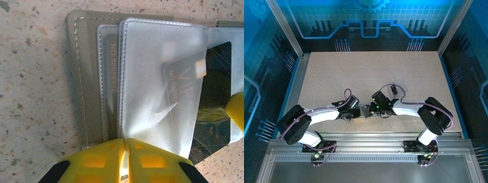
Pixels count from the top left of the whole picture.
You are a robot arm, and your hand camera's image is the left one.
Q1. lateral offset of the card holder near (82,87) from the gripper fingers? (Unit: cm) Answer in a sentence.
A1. The lateral shift required before the jaws line up with the card holder near (82,87) is 2.3 cm to the left.

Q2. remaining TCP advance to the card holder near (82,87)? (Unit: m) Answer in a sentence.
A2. The remaining forward travel before the fingers are even with the card holder near (82,87) is 0.006 m.

